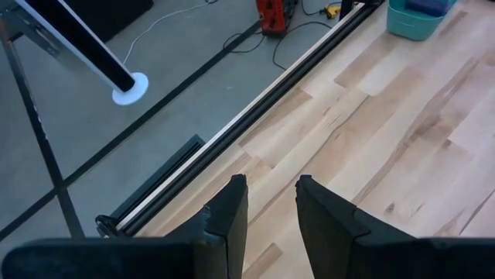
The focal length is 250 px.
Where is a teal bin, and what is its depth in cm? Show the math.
Position in the image: (411, 24)
Opposite edges: (387, 12), (433, 31)
Size in the image = √((433 - 387)² + (31 - 12)²) = 50 px
True size ≈ 9.2 cm
Depth = focal length × true size / size in the image = 250 × 9.2 / 50 = 46.0 cm
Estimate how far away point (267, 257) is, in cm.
39.0
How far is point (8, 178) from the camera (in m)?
1.783
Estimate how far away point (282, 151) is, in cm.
46.4
